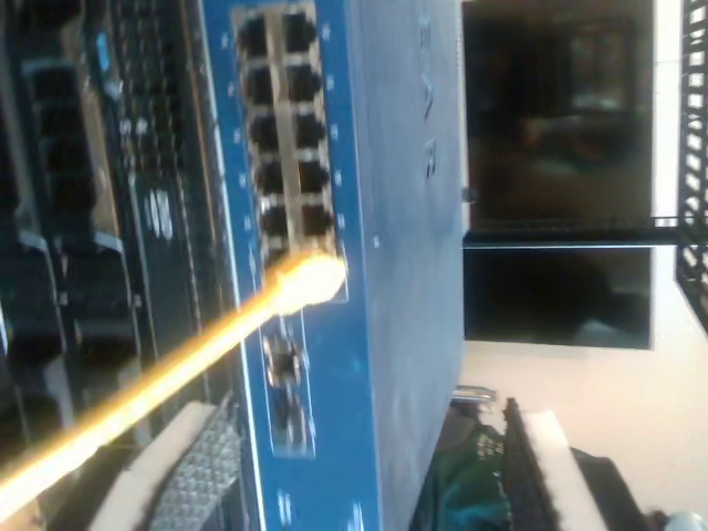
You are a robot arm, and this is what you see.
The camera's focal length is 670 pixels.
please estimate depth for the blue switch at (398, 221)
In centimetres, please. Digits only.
24.8

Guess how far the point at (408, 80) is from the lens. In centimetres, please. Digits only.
26.3

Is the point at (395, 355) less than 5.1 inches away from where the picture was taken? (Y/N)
N

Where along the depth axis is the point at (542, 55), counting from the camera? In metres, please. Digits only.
2.768

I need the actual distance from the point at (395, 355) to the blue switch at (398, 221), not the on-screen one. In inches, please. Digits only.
1.9

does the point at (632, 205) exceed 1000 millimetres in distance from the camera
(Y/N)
Y

